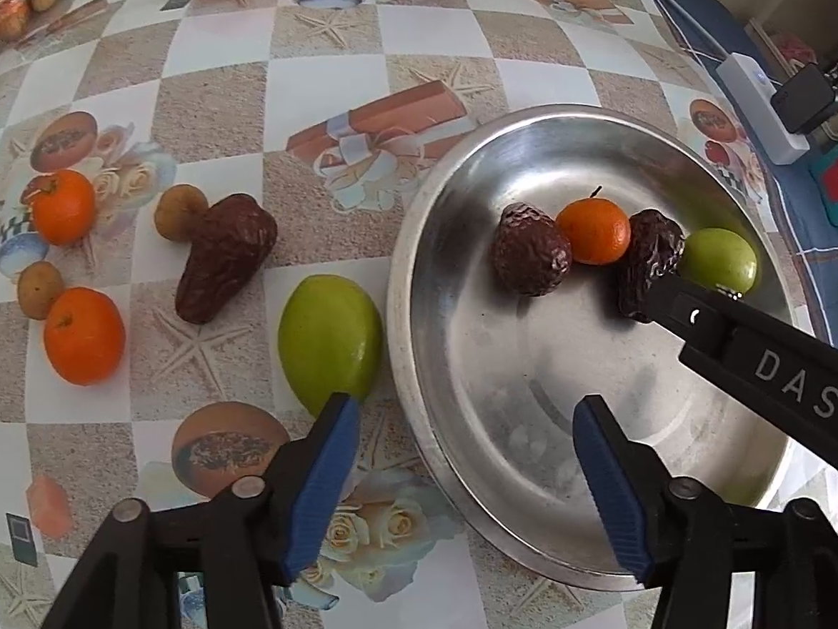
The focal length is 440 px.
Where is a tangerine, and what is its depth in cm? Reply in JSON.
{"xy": [595, 229], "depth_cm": 18.8}
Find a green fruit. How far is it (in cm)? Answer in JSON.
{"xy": [329, 322], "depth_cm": 14.3}
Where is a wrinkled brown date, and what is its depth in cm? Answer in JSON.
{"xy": [233, 238], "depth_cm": 14.6}
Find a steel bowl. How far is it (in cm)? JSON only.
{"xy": [491, 370], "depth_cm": 18.5}
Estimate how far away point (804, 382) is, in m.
0.071
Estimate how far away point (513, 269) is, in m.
0.181
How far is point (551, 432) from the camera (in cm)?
18.3
